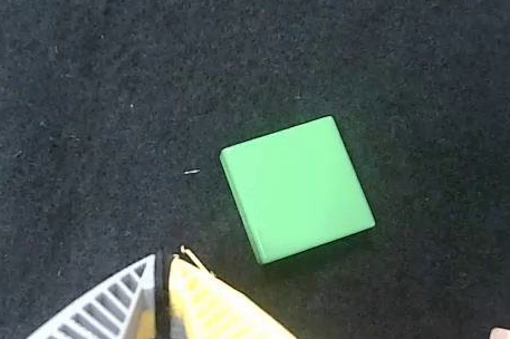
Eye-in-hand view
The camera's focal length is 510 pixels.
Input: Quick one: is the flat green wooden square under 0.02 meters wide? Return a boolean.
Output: False
